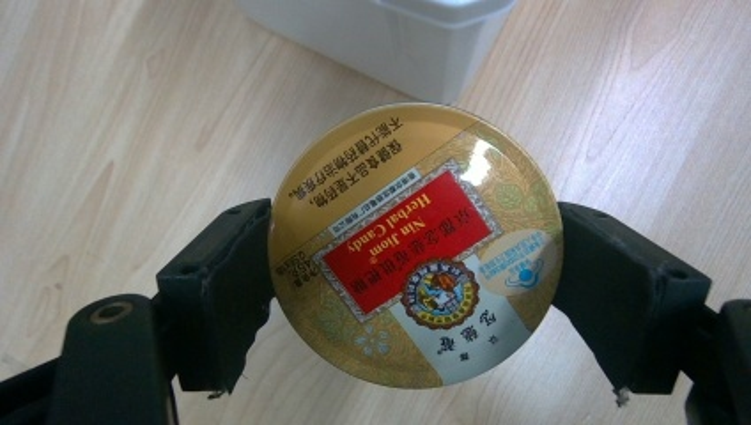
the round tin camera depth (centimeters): 9
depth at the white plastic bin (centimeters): 16
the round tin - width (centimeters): 7
